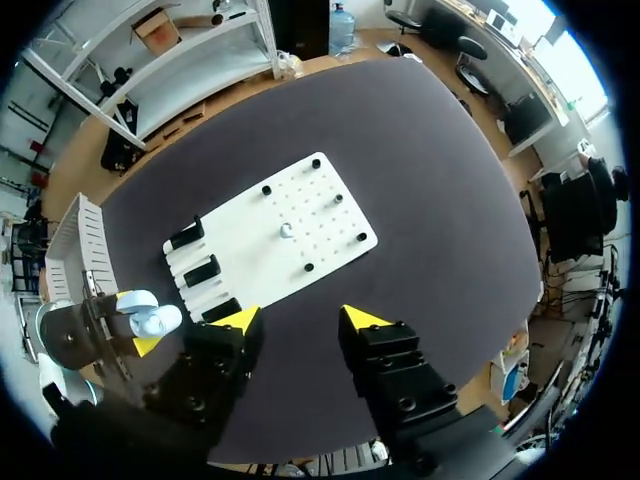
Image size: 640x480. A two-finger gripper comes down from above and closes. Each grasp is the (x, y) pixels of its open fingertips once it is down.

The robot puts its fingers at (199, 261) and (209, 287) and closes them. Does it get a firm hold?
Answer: Yes

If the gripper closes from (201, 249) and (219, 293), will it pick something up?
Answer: Yes

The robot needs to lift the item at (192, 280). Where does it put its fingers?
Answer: [[202, 258], [214, 285]]

